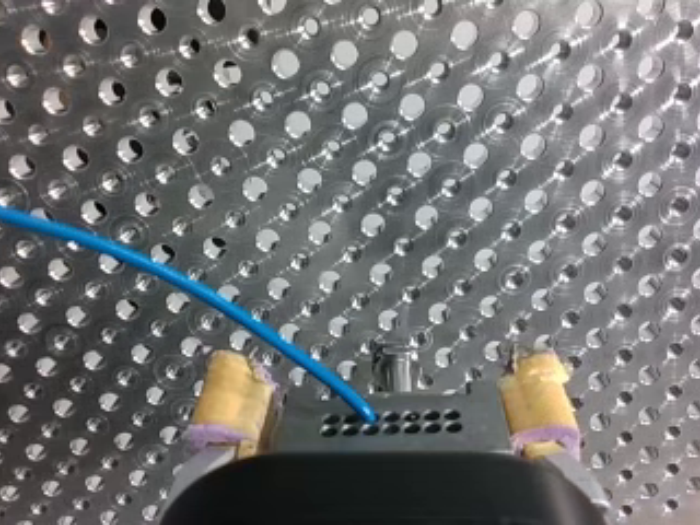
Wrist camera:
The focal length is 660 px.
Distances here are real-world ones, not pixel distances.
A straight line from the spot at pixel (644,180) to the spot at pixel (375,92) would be 101 millimeters long.
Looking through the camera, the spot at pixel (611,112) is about 223 millimeters away.
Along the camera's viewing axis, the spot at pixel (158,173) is 238 millimeters out.
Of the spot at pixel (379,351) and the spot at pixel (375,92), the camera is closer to the spot at pixel (375,92).
